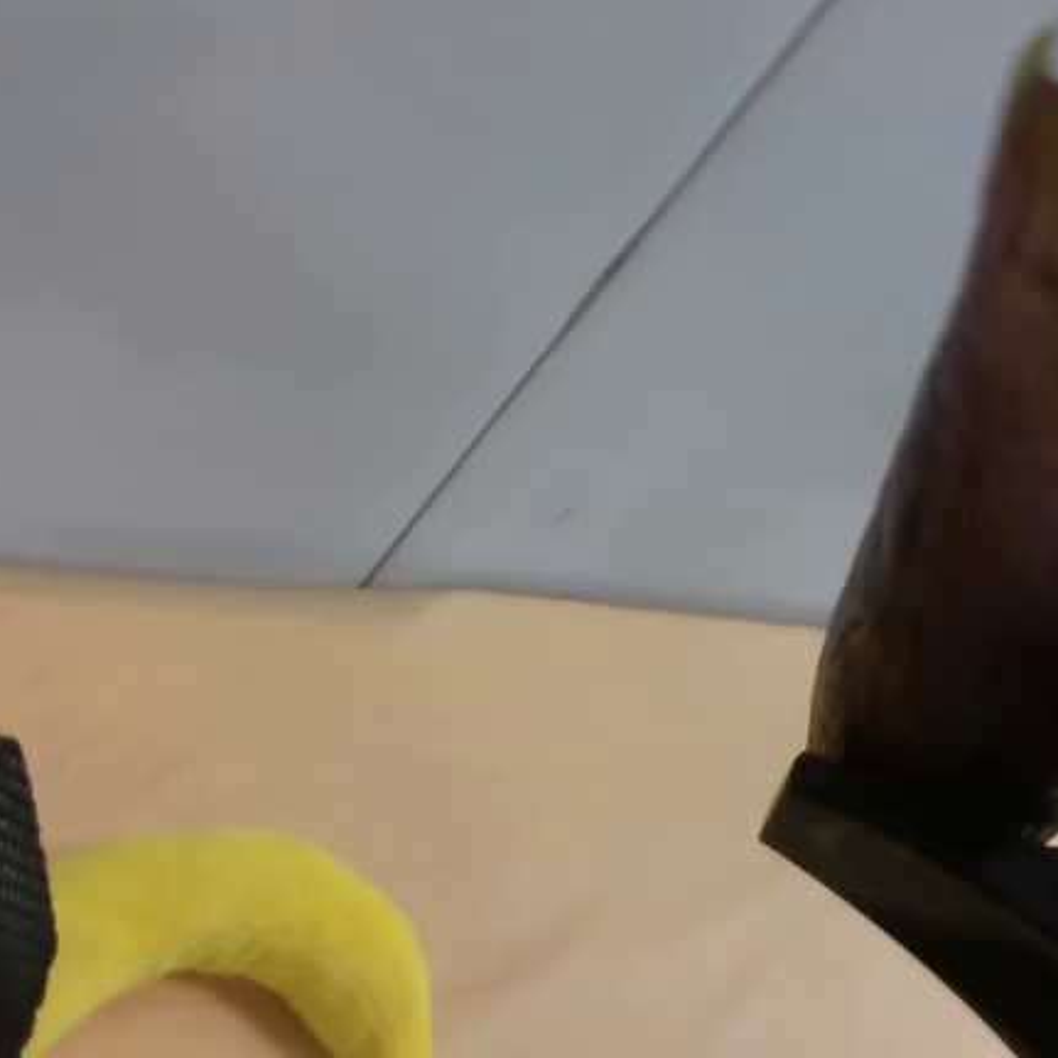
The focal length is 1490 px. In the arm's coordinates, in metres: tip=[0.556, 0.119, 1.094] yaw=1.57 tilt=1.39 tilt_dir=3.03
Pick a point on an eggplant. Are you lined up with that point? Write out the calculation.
Eggplant: pixel (1049, 445)
Going straight down, the gripper lands: below the image
Gap right in the image ≈ 0.037 m
Gap up in the image ≈ 0.051 m
Image right, in the arm's axes = (cos(yaw), sin(yaw)) = (cos(1.57), sin(1.57)) = (0.001, 1.000)
Image up, in the arm's axes = (-sin(yaw), cos(yaw)) = (-1.000, 0.001)
Move = gap right * image right + gap up * image up = 0.037 * (0.001, 1.000) + 0.051 * (-1.000, 0.001) = (-0.051, 0.037) m
Target = tip + move = (0.556, 0.119) + (-0.051, 0.037) = (0.505, 0.156) m
Length of the move = sqrt((-0.051)^2 + 0.037^2) = 0.063 m
Lined up (within 0.02 m)? 0.063 >= 0.02, so no
